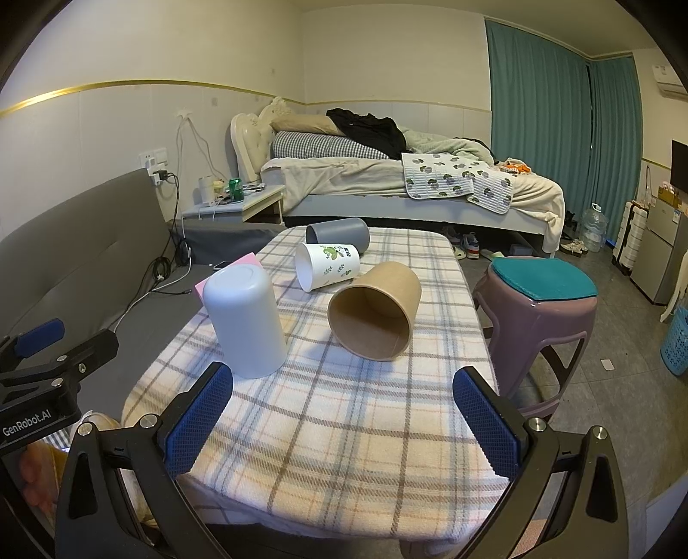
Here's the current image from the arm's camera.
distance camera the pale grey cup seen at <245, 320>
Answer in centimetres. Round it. About 22 centimetres
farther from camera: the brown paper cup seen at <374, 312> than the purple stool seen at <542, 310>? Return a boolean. False
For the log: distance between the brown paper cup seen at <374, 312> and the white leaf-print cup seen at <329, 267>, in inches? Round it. About 4 inches
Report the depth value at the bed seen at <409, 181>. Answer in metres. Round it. About 1.37 metres
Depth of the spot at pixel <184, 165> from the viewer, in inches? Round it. About 42 inches
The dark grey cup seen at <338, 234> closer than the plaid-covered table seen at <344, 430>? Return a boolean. False
